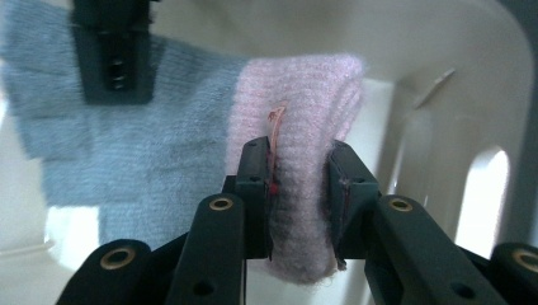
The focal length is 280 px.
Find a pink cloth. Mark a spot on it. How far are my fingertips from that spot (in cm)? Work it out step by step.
Where the fingertips would meet: pixel (292, 171), depth ≈ 11.4 cm
Pink cloth: pixel (312, 83), depth ≈ 10.1 cm
Forward = object depth − fingertip depth = 10.1 − 11.4 = -1.3 cm
Right of the fingertips ≈ 0.6 cm
Down from the fingertips ≈ -3.3 cm
Distance = √(forward² + right² + down²) = √((-1.3)² + 0.6² + (-3.3)²) = 3.6 cm
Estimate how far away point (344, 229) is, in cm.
7.7
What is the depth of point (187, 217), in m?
0.114
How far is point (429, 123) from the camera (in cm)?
15.4
